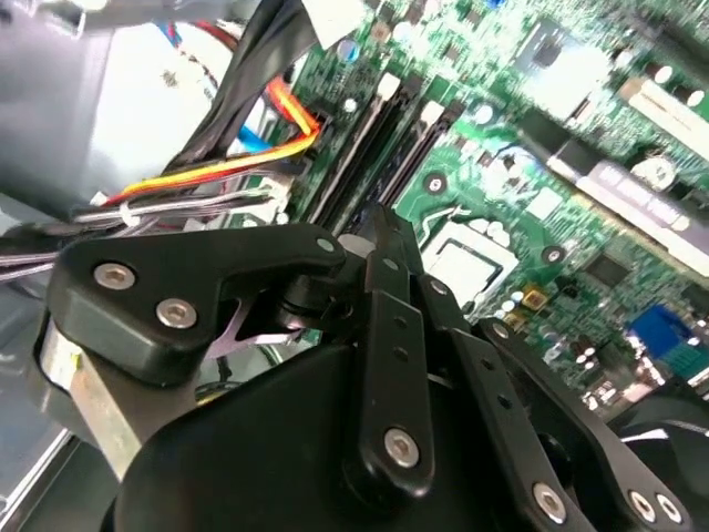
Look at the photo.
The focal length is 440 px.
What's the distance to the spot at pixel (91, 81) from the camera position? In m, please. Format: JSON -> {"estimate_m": 0.220}
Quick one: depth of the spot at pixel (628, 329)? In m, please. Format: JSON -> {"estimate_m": 0.249}
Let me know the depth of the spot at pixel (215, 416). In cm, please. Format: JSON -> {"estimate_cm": 6.4}
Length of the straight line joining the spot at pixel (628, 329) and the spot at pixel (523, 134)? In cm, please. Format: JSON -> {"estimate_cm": 15.4}
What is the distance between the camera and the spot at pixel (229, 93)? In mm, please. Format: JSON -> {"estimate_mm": 141}
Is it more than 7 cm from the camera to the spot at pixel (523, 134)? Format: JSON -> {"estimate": true}
